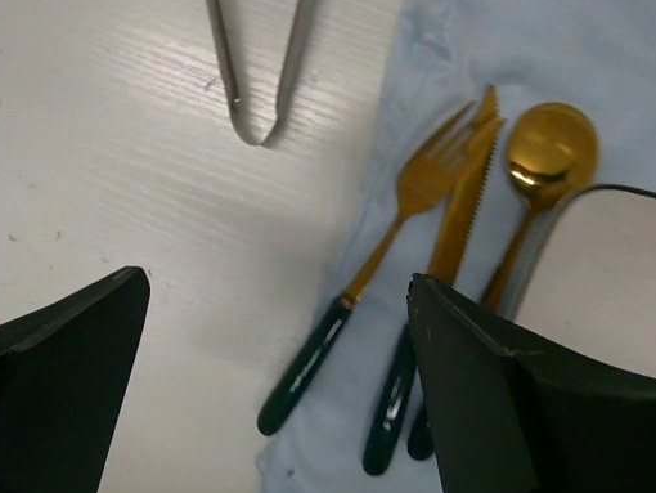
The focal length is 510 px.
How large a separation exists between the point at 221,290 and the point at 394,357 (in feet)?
0.30

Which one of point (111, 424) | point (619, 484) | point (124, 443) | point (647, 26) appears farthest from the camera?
point (124, 443)

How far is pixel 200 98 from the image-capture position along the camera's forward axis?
9.22 inches

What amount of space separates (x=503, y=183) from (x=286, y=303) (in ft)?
0.38

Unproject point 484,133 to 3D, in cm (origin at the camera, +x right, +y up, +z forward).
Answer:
(6.9, 5.1, 22.8)

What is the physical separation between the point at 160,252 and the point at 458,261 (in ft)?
0.48

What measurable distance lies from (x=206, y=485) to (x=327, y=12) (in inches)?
9.80

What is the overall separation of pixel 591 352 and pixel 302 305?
0.13 meters

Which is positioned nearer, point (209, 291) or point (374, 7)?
point (374, 7)

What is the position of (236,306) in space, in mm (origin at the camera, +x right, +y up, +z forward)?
(-46, -30, 253)

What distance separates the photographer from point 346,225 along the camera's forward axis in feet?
0.79

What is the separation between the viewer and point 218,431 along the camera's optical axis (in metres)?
0.27

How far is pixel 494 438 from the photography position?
0.09 meters

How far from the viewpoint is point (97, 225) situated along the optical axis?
24.8 cm

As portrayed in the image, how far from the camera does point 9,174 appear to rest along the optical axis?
0.802ft

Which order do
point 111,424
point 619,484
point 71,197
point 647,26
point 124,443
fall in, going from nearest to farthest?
1. point 619,484
2. point 111,424
3. point 647,26
4. point 71,197
5. point 124,443

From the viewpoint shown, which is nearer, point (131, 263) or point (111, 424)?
point (111, 424)

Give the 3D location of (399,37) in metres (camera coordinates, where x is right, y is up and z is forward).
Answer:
(0.032, 0.093, 0.223)

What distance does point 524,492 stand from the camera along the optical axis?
3.04 inches

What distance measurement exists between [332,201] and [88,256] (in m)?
0.13

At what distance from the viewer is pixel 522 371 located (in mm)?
79

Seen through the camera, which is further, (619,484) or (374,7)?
(374,7)

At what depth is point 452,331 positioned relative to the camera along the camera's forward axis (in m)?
0.11
